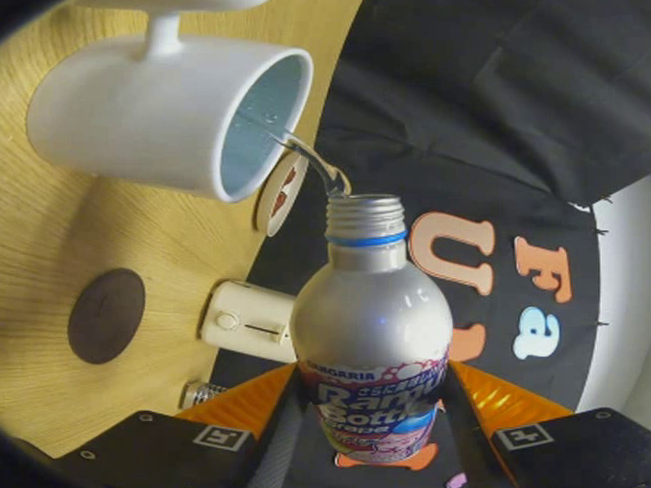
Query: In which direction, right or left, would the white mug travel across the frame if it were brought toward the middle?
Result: right
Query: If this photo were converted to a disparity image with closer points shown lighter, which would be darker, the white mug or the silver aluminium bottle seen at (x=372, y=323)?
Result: the silver aluminium bottle
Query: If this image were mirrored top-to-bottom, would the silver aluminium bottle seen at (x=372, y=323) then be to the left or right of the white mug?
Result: right
